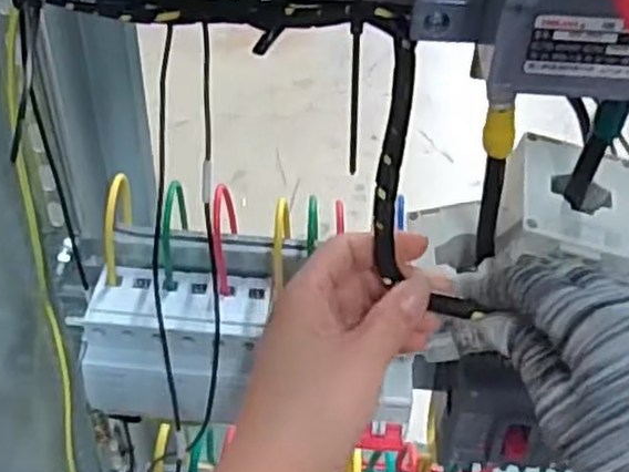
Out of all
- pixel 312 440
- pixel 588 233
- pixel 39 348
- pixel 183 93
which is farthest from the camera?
pixel 183 93

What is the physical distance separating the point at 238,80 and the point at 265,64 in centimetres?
3.0

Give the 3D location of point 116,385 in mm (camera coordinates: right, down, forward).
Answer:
(-121, 90, 484)

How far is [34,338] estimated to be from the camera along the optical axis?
21.84 inches

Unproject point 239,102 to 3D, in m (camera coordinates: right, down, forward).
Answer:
(-0.074, -0.131, 0.754)

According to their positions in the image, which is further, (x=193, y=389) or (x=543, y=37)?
(x=193, y=389)

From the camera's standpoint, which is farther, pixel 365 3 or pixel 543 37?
pixel 365 3

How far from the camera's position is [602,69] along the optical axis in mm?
290

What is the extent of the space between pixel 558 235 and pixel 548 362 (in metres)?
0.064

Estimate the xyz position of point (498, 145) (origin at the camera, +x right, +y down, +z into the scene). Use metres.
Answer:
(0.084, -0.042, 0.359)

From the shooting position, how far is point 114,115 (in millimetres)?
626

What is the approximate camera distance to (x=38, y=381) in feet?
1.905

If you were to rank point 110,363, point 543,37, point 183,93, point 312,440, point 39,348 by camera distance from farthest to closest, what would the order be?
point 183,93 → point 39,348 → point 110,363 → point 312,440 → point 543,37

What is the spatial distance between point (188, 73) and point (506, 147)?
40.4cm

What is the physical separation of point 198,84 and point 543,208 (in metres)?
0.395

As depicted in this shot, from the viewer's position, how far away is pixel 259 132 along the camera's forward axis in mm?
774

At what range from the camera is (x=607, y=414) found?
32.0 centimetres

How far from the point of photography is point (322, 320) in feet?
1.223

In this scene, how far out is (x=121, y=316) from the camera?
1.548 ft

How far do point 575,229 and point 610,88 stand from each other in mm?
105

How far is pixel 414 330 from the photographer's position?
1.264ft

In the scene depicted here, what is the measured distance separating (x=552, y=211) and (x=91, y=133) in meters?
0.381

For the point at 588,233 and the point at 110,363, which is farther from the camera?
the point at 110,363
